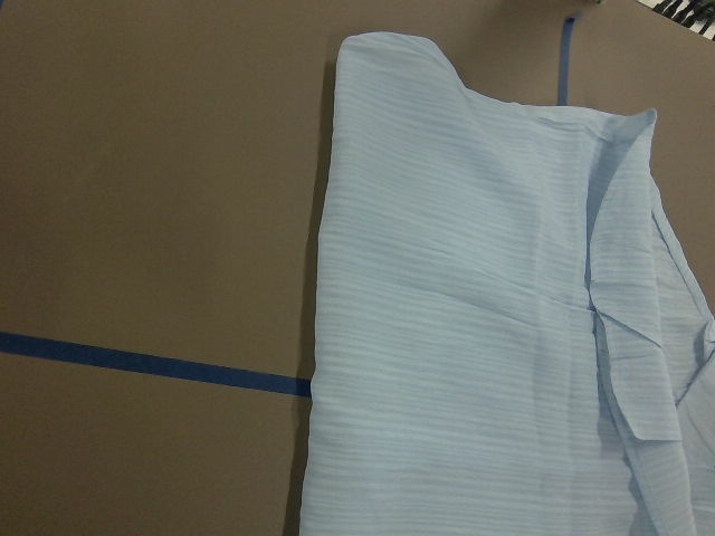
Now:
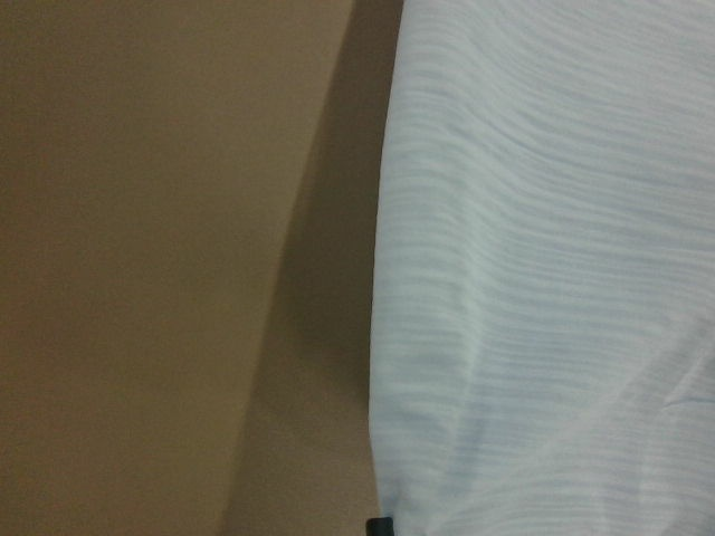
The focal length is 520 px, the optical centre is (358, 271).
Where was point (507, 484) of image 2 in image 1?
out of view
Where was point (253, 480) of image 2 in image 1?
out of view
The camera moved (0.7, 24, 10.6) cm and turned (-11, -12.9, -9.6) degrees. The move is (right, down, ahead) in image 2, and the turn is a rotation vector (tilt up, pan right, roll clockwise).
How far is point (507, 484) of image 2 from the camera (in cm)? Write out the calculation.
Same point in image 1: out of view, so can't triangulate
Depth by eye ≈ 20.4 cm
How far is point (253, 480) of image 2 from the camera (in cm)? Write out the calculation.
Same point in image 1: out of view, so can't triangulate
Depth by eye ≈ 20.6 cm
